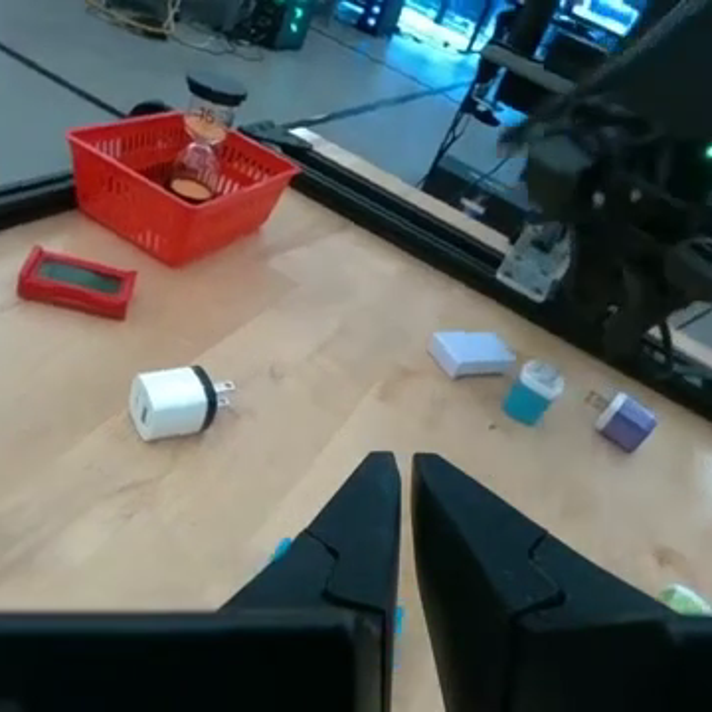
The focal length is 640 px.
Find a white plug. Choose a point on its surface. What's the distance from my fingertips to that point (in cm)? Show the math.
Where the fingertips would meet: pixel (402, 476), depth ≈ 11.0 cm
White plug: pixel (177, 402), depth ≈ 30.8 cm
Ahead = object depth - fingertip depth = 30.8 - 11.0 = 19.8 cm
Right of the fingertips ≈ -9.0 cm
Down from the fingertips ≈ 0.0 cm
Total distance = √(ahead² + right² + down²) = √(19.8² + (-9.0)² + 0.0²) = 21.7 cm
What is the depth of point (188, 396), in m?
0.312
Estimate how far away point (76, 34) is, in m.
3.416
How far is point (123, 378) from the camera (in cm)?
34.6
